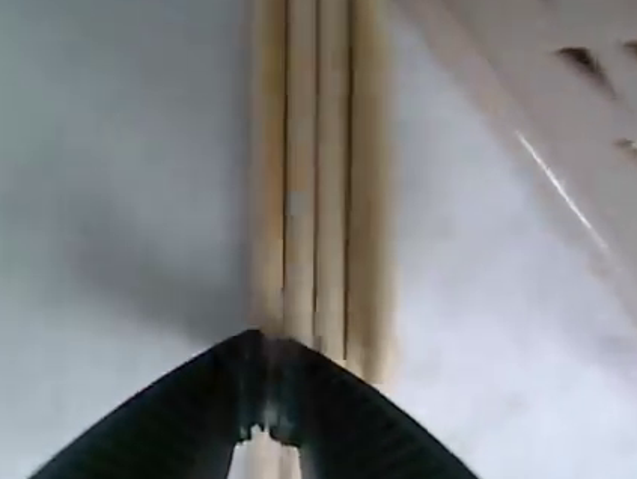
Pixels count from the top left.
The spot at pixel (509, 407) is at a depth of 15.3 cm.
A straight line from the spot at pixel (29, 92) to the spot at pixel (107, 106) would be 1.4 cm long.
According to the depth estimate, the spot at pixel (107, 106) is 12.7 cm from the camera.
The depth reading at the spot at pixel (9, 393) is 13.5 cm.
